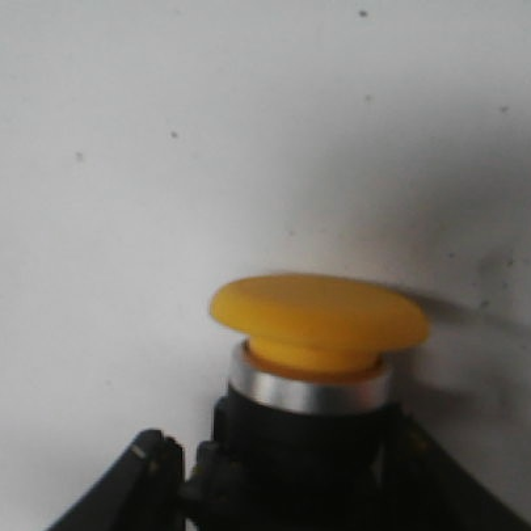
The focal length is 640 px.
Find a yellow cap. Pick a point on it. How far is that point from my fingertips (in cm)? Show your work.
Where the fingertips would meet: at (283, 476), depth ≈ 11.7 cm
Yellow cap: at (311, 324), depth ≈ 9.9 cm
Ahead = object depth - fingertip depth = 9.9 - 11.7 = -1.8 cm
Right of the fingertips ≈ 0.4 cm
Down from the fingertips ≈ -2.8 cm
Straight-line distance = √(ahead² + right² + down²) = √((-1.8)² + 0.4² + (-2.8)²) = 3.4 cm
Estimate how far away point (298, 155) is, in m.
0.122
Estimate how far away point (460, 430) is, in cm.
12.5
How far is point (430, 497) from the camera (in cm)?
8.7
